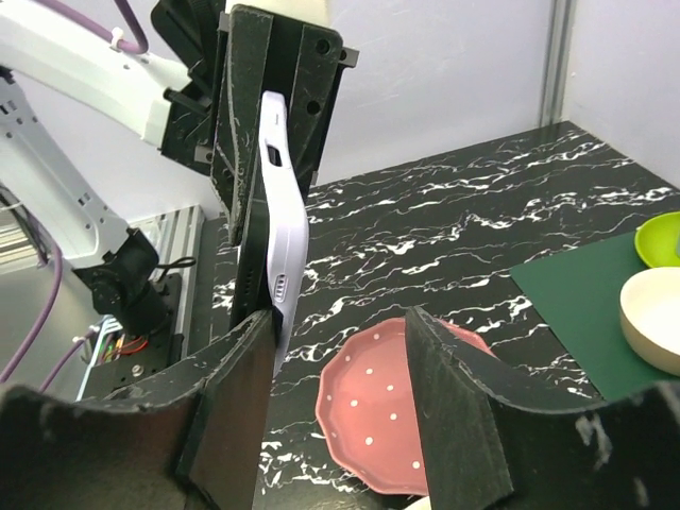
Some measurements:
Camera distance of the spot at pixel (435, 376)? Answer in millimetres.
The camera is 100 mm from the spot at pixel (435, 376).
How far from the camera would you say the spot at pixel (468, 356) is? Answer in millimetres.
About 95 mm.
does the camera sit more than 300 mm from the spot at pixel (340, 366)
Yep
Depth reading at the spot at pixel (556, 295)? Answer in millimetres.
Its depth is about 497 mm.
Guess how far the spot at pixel (22, 249) is from the lens. Answer in millimetres.
Maybe 823 mm.
Next: the spot at pixel (405, 289) or the spot at pixel (403, 397), which is closer to the camera?
The spot at pixel (403, 397) is the nearer one.
How far off is the spot at pixel (468, 356) from the spot at pixel (556, 295)? Answer in millimetres.
roughly 463 mm
